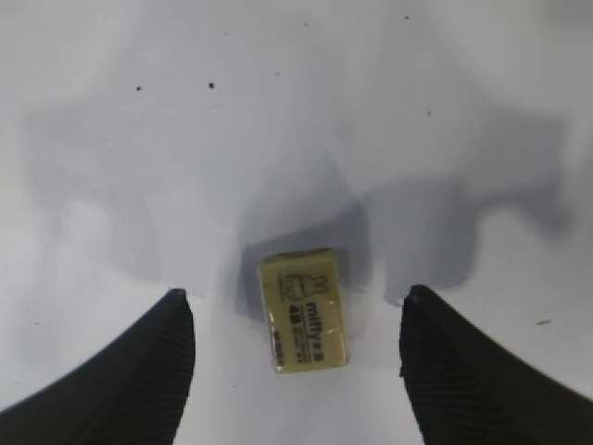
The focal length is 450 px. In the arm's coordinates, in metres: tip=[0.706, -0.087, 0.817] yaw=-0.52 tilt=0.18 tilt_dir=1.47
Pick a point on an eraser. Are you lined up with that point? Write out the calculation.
Eraser: at (305, 309)
Spot straight below the gripper: (294, 297)
Gap right in the image ≈ 0.002 m
Gap up in the image ≈ -0.003 m
Image right, in the arm's axes = (cos(yaw), sin(yaw)) = (cos(-0.52), sin(-0.52)) = (0.868, -0.497)
Image up, in the arm's axes = (-sin(yaw), cos(yaw)) = (0.497, 0.868)
Move = gap right × image right + gap up × image up = 0.002 × (0.868, -0.497) + (-0.003) × (0.497, 0.868) = (0.000, -0.004) m
Target = tip + move = (0.706, -0.087) + (0.000, -0.004) = (0.706, -0.091) m
Length of the move = √(0.000² + (-0.004)²) = 0.004 m
Lined up (within 0.02 m)? 0.004 < 0.02, so yes
